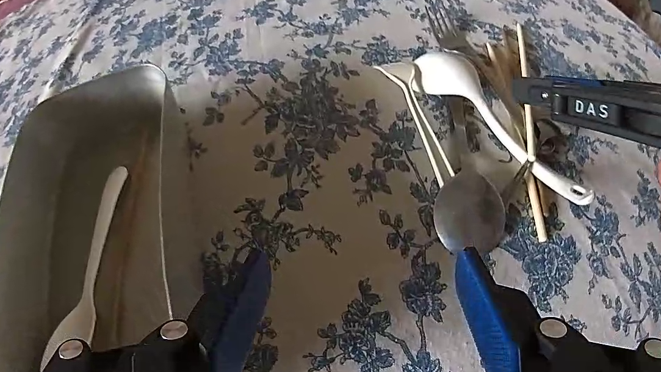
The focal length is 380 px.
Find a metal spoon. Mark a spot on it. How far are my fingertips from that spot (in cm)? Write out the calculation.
Where the fingertips would meet: pixel (363, 258), depth ~ 13.1 cm
Metal spoon: pixel (470, 211), depth ~ 21.1 cm
Forward = object depth - fingertip depth = 21.1 - 13.1 = 8.0 cm
Right of the fingertips ~ 6.2 cm
Down from the fingertips ~ -0.5 cm
Distance = sqrt(forward**2 + right**2 + down**2) = sqrt(8.0**2 + 6.2**2 + (-0.5)**2) = 10.1 cm
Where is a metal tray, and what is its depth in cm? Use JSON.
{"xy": [60, 136], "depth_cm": 21.1}
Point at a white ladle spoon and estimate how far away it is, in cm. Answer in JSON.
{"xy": [463, 87], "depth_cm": 25.2}
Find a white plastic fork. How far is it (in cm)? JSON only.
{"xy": [94, 259], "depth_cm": 17.5}
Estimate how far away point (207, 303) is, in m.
0.085
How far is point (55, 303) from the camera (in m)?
0.161
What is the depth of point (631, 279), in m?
0.189
